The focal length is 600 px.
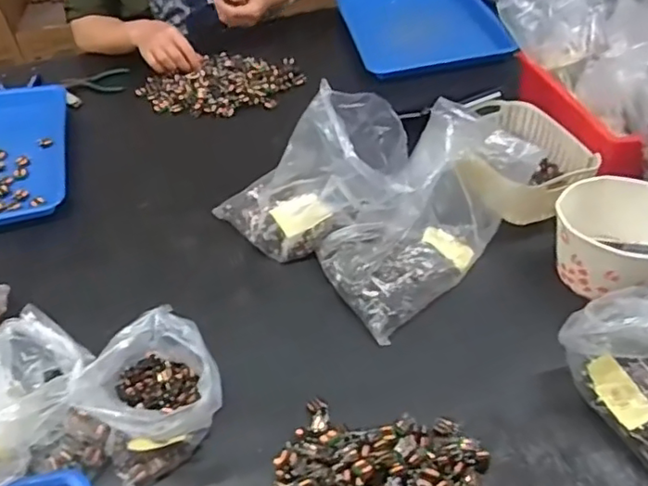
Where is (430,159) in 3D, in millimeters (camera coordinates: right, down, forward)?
(114, -91, 653)

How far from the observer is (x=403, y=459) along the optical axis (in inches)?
20.13

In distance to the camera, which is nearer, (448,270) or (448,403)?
(448,403)

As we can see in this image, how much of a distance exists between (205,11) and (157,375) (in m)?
0.777

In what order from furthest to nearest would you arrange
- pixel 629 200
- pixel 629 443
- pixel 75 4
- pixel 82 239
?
pixel 75 4
pixel 82 239
pixel 629 200
pixel 629 443

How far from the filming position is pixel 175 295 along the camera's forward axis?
68.4 cm

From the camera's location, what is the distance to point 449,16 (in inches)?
42.54

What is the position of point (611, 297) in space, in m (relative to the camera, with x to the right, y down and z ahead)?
(0.228, 0.042, 0.504)

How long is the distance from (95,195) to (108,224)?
6.0 cm

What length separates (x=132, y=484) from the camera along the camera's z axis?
1.701ft

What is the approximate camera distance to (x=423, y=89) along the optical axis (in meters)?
0.970

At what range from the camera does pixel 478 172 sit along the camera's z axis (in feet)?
2.269

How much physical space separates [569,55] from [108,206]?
0.639m

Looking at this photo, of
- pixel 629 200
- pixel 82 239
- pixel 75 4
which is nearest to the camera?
pixel 629 200

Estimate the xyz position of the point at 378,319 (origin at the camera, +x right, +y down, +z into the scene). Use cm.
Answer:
(5.3, 7.6, 61.3)

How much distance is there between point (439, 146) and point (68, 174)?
1.724ft

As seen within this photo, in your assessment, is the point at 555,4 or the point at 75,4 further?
the point at 75,4

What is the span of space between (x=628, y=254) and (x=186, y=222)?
506 mm

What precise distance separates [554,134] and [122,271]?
55.0 cm

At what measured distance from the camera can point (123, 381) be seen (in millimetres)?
559

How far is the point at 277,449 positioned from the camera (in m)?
0.542

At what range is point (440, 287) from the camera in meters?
0.650

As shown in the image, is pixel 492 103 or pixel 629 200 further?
pixel 492 103
